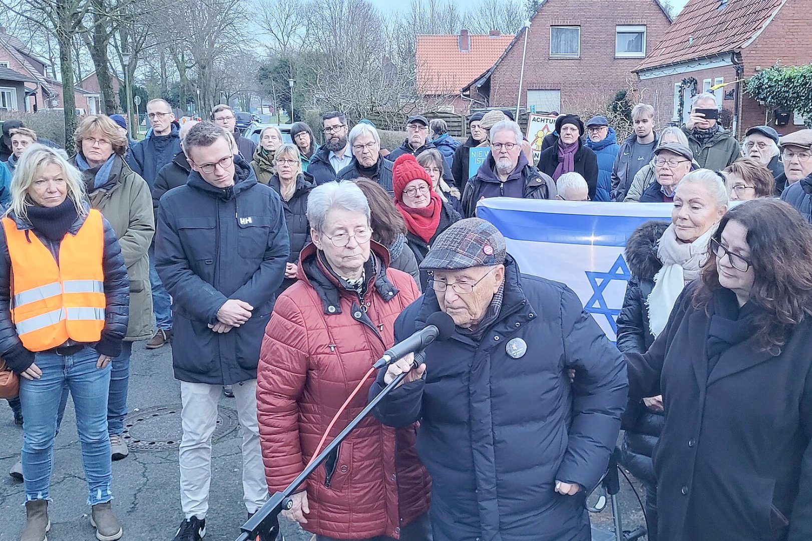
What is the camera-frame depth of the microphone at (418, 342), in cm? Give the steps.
Edge pixels: (377, 369), (446, 314)
True size across the view ≈ 25.6 cm
Size in the image = √((446 - 377)² + (369 - 314)²) = 88 px
Focal length ≈ 730 px
Depth = focal length × true size / size in the image = 730 × 25.6 / 88 = 212.4 cm
